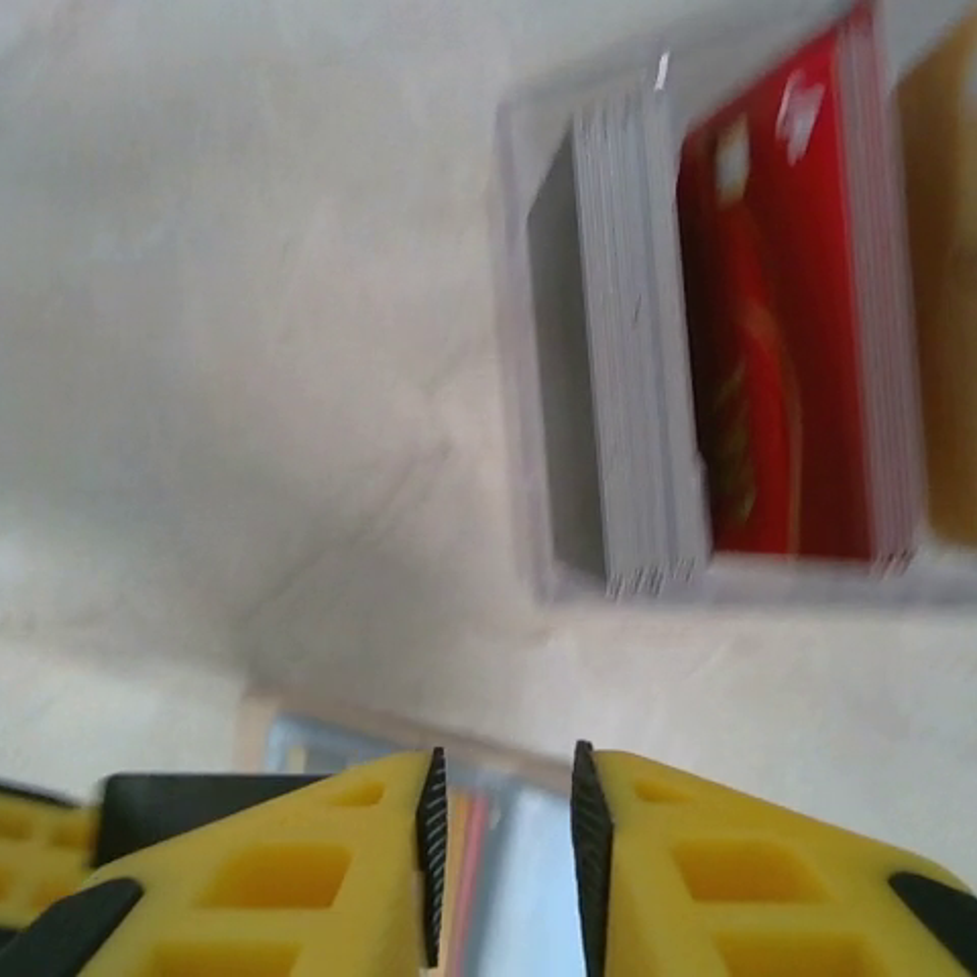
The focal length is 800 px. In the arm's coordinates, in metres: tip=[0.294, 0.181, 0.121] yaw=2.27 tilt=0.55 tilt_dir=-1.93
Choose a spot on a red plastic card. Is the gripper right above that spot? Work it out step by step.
Red plastic card: at (780, 347)
Spot straight below the gripper: (637, 637)
Error right in the image ~ 0.033 m
Error up in the image ~ 0.060 m
Image right, in the arm's axes = (cos(yaw), sin(yaw)) = (cos(2.27), sin(2.27)) = (-0.644, 0.765)
Image up, in the arm's axes = (-sin(yaw), cos(yaw)) = (-0.765, -0.644)
Move = error right * image right + error up * image up = 0.033 * (-0.644, 0.765) + 0.060 * (-0.765, -0.644) = (-0.067, -0.013) m
New position = tip + move = (0.294, 0.181) + (-0.067, -0.013) = (0.227, 0.168) m
Distance to move = sqrt((-0.067)**2 + (-0.013)**2) = 0.068 m
Lined up (within 0.02 m)? 0.068 >= 0.02, so no
